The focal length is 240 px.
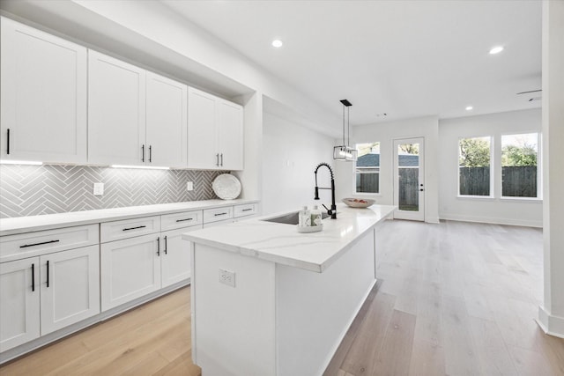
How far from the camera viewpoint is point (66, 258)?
5.92 ft

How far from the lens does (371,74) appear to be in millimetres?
3861

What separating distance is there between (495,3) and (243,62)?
9.05 ft

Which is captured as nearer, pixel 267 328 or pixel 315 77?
pixel 267 328

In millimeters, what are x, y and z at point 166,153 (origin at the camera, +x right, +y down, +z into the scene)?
(-1283, -383, 2699)

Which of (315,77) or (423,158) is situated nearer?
(315,77)

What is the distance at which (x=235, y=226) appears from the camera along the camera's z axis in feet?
5.45

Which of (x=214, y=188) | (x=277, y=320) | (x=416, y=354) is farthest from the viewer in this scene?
(x=214, y=188)

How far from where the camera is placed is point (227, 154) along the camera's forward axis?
11.3 ft

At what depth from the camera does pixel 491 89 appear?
4.48m

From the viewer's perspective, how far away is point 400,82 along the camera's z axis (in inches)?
165

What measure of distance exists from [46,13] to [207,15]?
51.1 inches

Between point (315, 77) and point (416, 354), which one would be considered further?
point (315, 77)

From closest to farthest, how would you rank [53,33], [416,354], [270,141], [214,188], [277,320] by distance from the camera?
[277,320] → [416,354] → [53,33] → [214,188] → [270,141]

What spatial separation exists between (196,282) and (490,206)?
7.55 m

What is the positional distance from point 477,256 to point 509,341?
2.27 m

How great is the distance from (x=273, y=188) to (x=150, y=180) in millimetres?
2590

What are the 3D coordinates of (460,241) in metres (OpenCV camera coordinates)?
(3.32, 1.00, 4.51)

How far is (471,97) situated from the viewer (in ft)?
16.0

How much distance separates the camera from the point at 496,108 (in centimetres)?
570

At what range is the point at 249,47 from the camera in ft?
10.2

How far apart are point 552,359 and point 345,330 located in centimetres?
133

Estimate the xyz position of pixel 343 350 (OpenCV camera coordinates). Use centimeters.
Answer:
(43, 114, 170)
